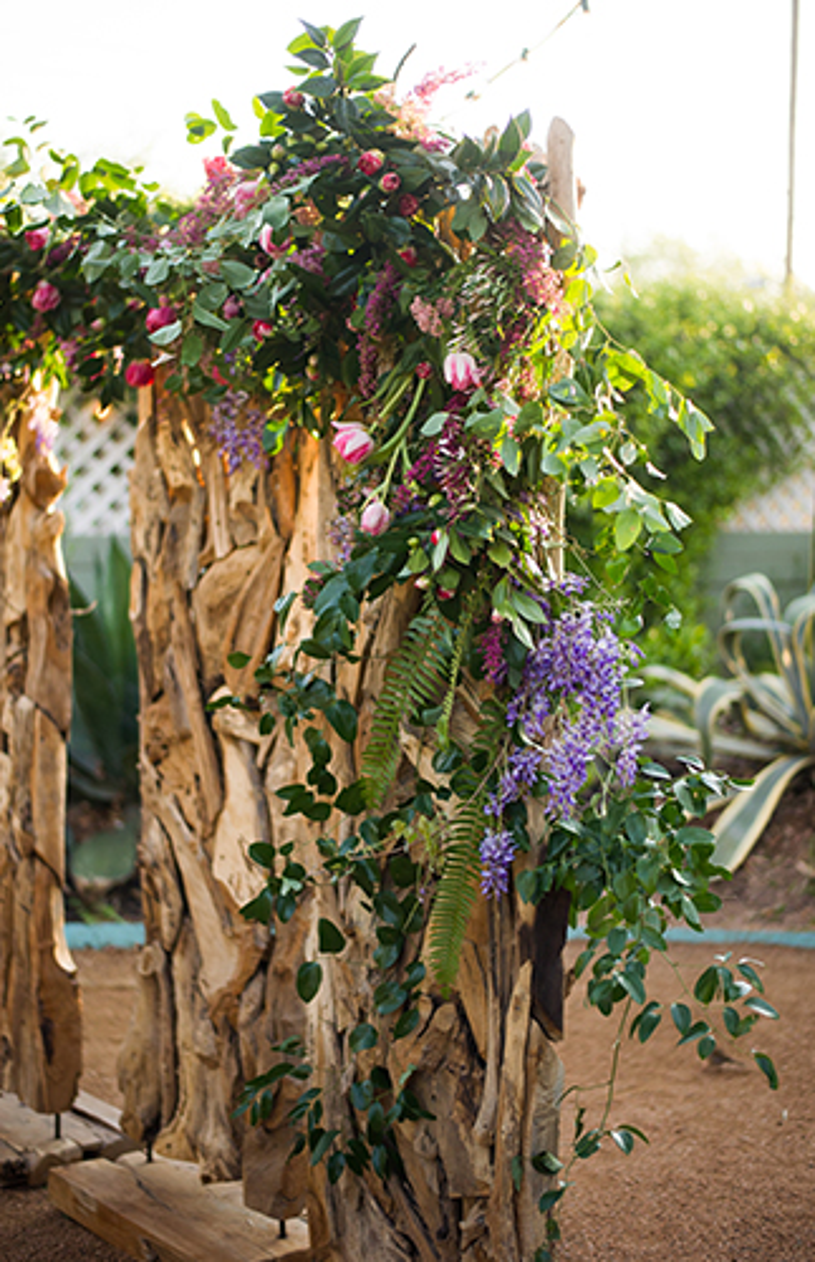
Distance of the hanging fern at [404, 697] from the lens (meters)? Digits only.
2.32
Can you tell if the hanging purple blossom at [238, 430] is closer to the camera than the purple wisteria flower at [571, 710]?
nope
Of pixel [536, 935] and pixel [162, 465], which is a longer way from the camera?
pixel [162, 465]
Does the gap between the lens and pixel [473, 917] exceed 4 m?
nope
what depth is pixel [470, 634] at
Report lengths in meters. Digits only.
2.33
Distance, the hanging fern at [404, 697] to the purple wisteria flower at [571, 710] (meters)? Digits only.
0.23
